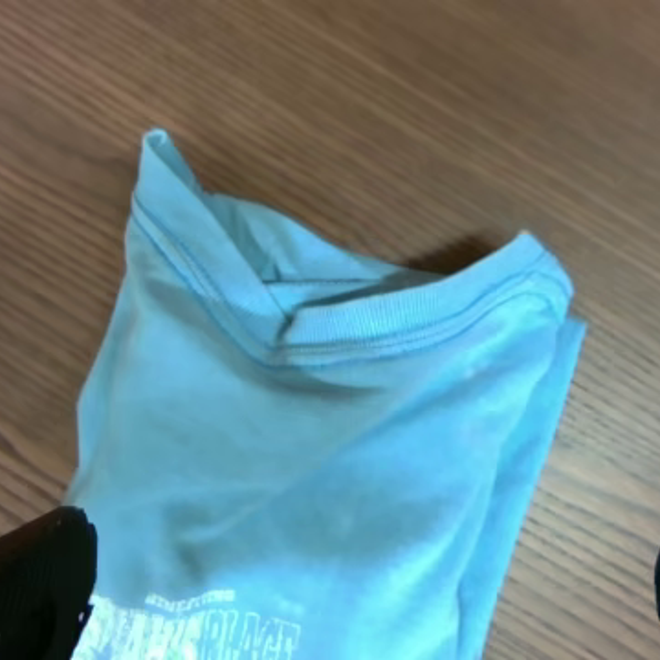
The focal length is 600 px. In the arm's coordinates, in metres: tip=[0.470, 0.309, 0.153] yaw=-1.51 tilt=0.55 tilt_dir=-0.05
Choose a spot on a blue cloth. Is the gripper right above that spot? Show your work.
Blue cloth: at (325, 393)
Spot straight below the gripper: (357, 455)
Error right in the picture ≈ -0.012 m
Error up in the picture ≈ 0.022 m
Picture right, in the arm's axes = (cos(yaw), sin(yaw)) = (cos(-1.51), sin(-1.51)) = (0.061, -0.998)
Picture up, in the arm's axes = (-sin(yaw), cos(yaw)) = (0.998, 0.061)
Move = error right * picture right + error up * picture up = -0.012 * (0.061, -0.998) + 0.022 * (0.998, 0.061) = (0.021, 0.013) m
Goal = tip + move = (0.470, 0.309) + (0.021, 0.013) = (0.491, 0.322) m
Distance to move = sqrt(0.021^2 + 0.013^2) = 0.025 m
Lined up (within 0.02 m)? 0.025 >= 0.02, so no
